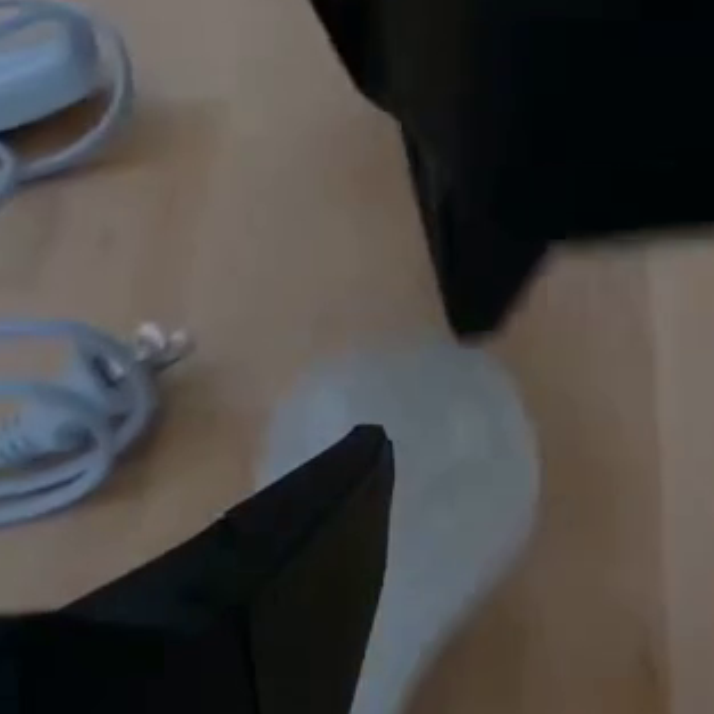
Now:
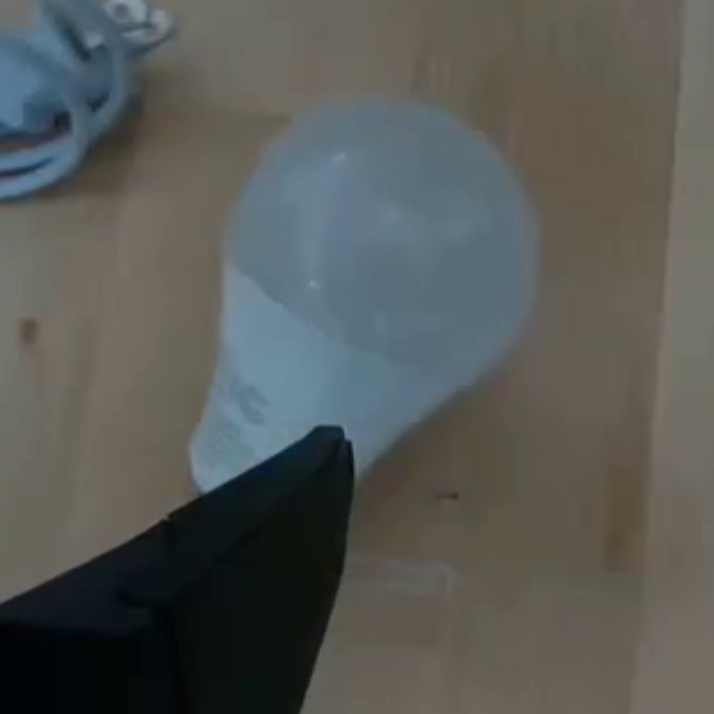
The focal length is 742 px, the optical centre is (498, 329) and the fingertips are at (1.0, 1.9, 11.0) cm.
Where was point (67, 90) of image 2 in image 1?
[94, 417]
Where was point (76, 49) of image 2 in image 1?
[104, 380]
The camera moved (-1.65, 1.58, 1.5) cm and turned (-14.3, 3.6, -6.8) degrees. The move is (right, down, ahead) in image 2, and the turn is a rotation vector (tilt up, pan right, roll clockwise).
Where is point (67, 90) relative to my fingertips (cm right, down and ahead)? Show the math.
Same point in image 1: (94, 417)
Lens distortion: small
Without the rotation = (94, 417) rotated by (14.3, -3.6, 6.8) degrees = (30, 177)
Shift in y = 177 - 90 = 87 px
Pixels from centre = 177 - 329 = -152 px
Depth = (focal length * move down - pixels from centre * move ahead) / shift = (742 * 1.58 - (-152) * 1.5) / 87 = (1172.36 - (-228)) / 87 = 1400.36 / 87 = 16.1 cm
Right of the camera: about -9.5 cm
Down from the camera: about -5.3 cm
Offset = (right, down, depth) - fingertips = (-9.5, -5.3, 16.1) - (1.0, 1.9, 11.0) = (-10.5, -7.2, 5.1) cm
Would the fingertips close on that exact spot? no
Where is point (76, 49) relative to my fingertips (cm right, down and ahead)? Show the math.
Same point in image 1: (104, 380)
Lens distortion: small
Without the rotation = (104, 380) rotated by (14.3, -3.6, 6.8) degrees = (40, 139)
Shift in y = 139 - 49 = 90 px
Pixels from centre = 139 - 329 = -190 px
Depth = (focal length * move down - pixels from centre * move ahead) / shift = (742 * 1.58 - (-190) * 1.5) / 90 = (1172.36 - (-285)) / 90 = 1457.36 / 90 = 16.2 cm
Right of the camera = (x - centre x) * depth / focal length = (76 - 498) * 16.2 / 742 = -9.2 cm
Down from the camera = (y - centre y) * depth / focal length = (49 - 329) * 16.2 / 742 = -6.1 cm
Offset = (right, down, depth) - fingertips = (-9.2, -6.1, 16.2) - (1.0, 1.9, 11.0) = (-10.2, -8.0, 5.2) cm
Would the fingertips close on that exact spot? no
